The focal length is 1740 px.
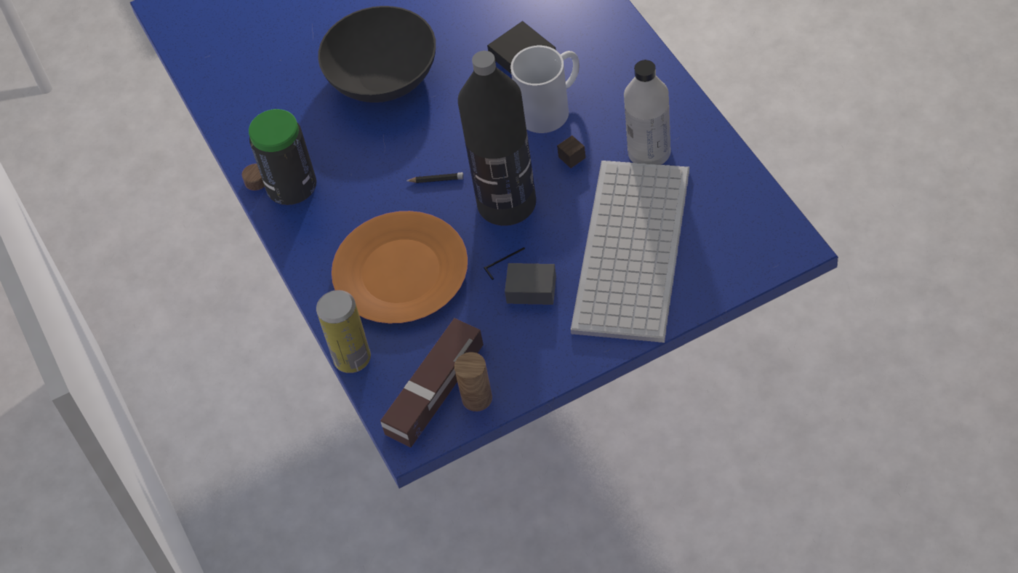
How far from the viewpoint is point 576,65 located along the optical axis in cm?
262.5

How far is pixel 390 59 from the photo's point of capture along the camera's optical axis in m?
2.74

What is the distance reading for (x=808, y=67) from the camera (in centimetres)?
373.1

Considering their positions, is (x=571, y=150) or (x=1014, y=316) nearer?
(x=571, y=150)

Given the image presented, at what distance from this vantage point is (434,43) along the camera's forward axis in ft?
8.77

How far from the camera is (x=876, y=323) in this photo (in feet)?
10.98

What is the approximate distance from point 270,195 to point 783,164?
135.9 centimetres

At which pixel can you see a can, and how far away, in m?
(343, 331), 2.329 m

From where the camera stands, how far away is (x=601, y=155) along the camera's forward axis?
2.60 metres

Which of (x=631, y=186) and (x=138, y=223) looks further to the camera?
(x=138, y=223)

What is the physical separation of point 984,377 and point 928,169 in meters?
0.50

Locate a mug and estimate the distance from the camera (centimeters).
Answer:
(544, 86), 254.6 centimeters

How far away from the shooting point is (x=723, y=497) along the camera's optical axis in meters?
3.17

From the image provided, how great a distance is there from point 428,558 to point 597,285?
0.91m

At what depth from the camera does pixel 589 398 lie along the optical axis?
331.4 cm

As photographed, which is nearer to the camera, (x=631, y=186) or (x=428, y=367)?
(x=428, y=367)

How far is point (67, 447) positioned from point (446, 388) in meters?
1.27

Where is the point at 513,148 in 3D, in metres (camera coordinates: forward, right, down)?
(2.407, 0.007, -0.190)

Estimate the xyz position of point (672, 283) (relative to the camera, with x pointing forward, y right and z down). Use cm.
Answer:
(243.7, 22.8, -0.5)
